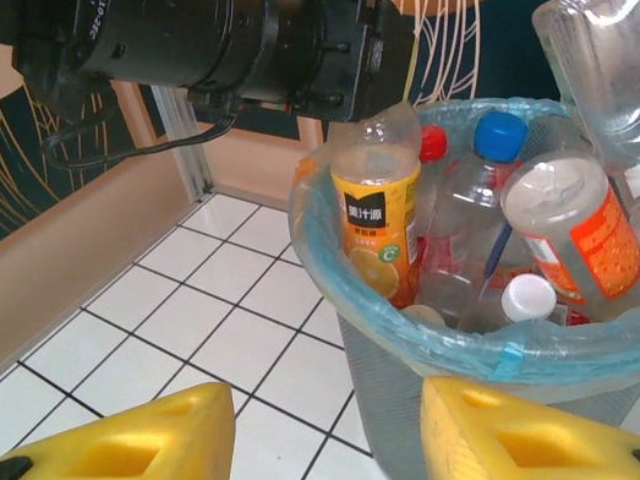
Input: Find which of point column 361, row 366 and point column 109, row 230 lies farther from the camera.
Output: Point column 109, row 230
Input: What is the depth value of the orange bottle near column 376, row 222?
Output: 32.4 cm
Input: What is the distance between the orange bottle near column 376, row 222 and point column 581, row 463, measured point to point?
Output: 26.3 cm
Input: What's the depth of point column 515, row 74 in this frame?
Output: 51.9 cm
